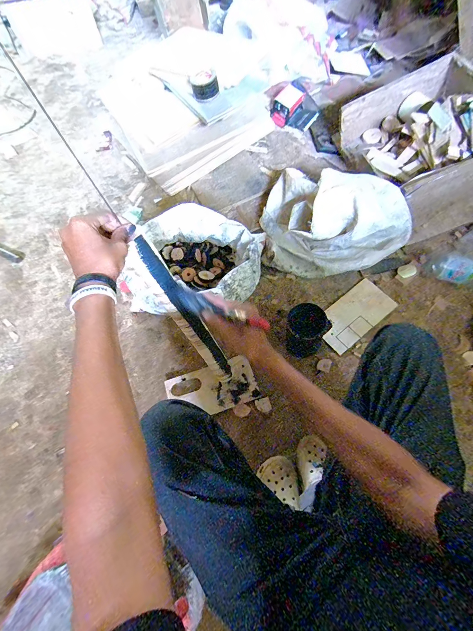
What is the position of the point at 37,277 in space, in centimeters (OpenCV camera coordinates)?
(-69.4, -13.1, 93.6)

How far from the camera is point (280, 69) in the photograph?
1231 mm

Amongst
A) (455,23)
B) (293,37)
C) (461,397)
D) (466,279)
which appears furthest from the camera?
(293,37)

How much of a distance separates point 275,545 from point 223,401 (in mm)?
390

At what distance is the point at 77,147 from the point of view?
3.953 ft

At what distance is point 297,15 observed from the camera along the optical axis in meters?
1.258

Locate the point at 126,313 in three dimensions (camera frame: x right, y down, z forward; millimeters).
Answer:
(-359, -5, 873)

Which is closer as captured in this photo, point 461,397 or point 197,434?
point 197,434

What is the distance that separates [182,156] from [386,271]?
85.7 centimetres

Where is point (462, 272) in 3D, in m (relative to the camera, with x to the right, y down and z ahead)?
(0.668, -0.129, 0.795)

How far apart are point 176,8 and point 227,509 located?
1950mm

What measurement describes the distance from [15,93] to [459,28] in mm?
2005

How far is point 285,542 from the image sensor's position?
35.4 cm

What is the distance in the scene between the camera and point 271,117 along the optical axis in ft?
3.939

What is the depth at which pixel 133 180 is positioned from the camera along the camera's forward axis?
111.9 cm

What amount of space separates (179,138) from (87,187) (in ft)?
1.417

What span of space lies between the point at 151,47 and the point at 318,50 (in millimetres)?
868

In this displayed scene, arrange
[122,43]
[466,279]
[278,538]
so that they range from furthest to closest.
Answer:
[122,43], [466,279], [278,538]

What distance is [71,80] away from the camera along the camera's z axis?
4.567ft

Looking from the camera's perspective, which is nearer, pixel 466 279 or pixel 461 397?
pixel 461 397

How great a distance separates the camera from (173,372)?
30.73 inches

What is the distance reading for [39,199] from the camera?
1.068 m

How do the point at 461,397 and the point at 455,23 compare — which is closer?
the point at 461,397
